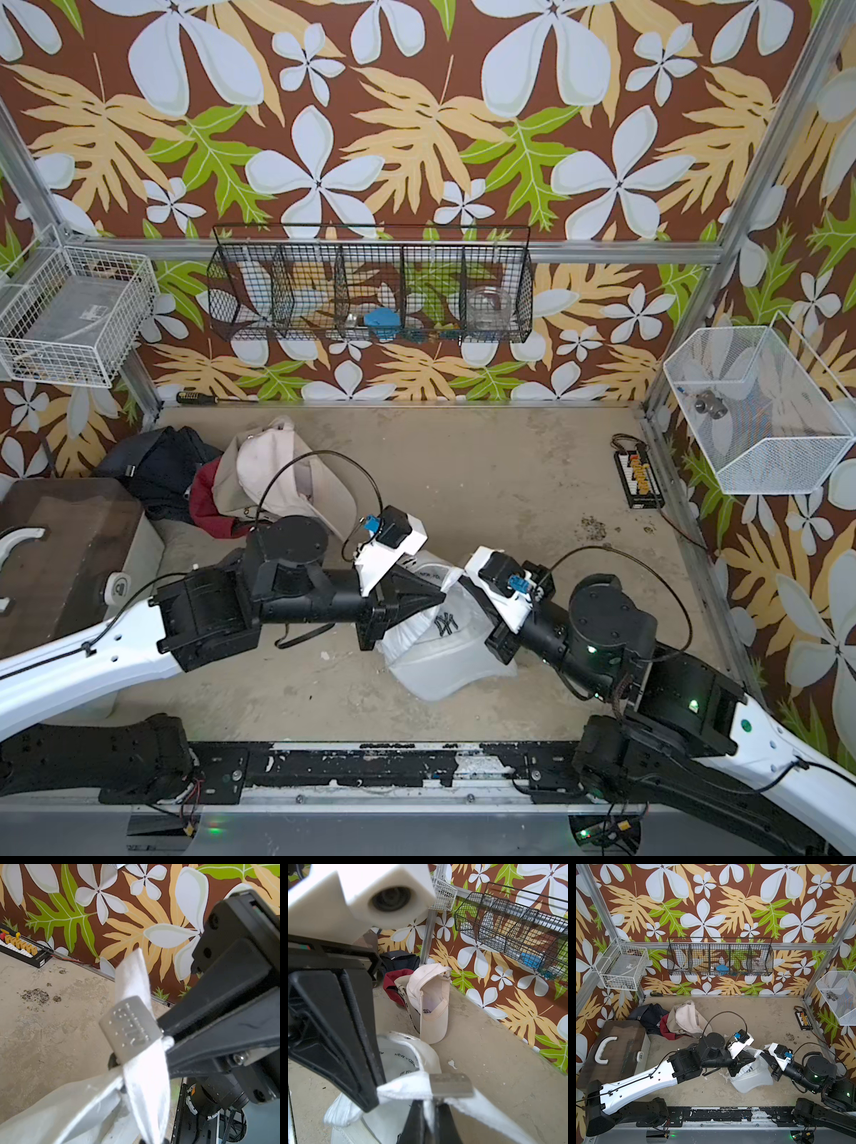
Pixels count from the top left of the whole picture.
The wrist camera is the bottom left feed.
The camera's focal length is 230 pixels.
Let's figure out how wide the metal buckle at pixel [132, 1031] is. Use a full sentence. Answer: The physical width of the metal buckle at pixel [132, 1031] comes out to 0.020m.
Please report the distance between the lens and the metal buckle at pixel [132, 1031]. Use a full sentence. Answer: The estimated depth of the metal buckle at pixel [132, 1031] from the camera is 0.088m.
